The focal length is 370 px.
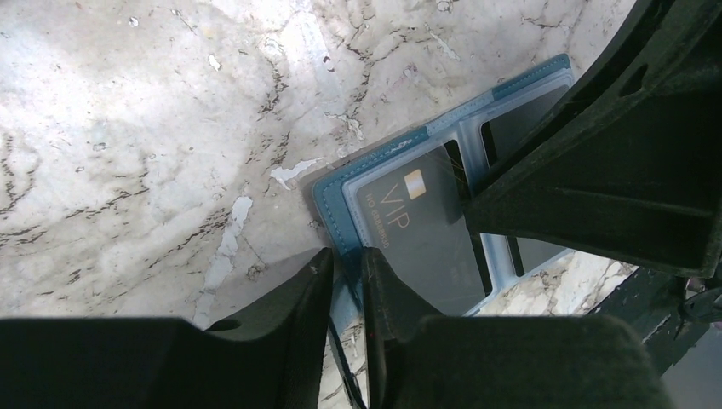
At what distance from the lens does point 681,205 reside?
0.108 metres

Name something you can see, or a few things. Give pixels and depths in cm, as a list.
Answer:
- grey credit card marked VIP (416, 229): 16.1 cm

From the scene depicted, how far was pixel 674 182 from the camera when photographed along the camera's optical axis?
0.112m

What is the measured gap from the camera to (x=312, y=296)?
96 millimetres

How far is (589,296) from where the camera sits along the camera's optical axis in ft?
0.826

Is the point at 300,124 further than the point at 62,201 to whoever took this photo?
Yes

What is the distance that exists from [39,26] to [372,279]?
114 millimetres

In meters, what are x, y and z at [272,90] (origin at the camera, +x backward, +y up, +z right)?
(-0.131, 0.042, -0.033)

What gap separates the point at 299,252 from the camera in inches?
5.76

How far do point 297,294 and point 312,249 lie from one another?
0.056m

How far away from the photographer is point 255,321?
7.5 centimetres

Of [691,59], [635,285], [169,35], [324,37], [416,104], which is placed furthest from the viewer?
[635,285]

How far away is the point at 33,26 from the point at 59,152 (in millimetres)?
34

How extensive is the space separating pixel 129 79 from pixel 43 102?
2.3cm

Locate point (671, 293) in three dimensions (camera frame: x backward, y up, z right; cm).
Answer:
(-30.6, -7.1, 25.7)

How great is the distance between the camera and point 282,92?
132 mm

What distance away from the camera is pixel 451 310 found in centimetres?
17.9

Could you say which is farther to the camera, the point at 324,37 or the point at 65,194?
the point at 324,37
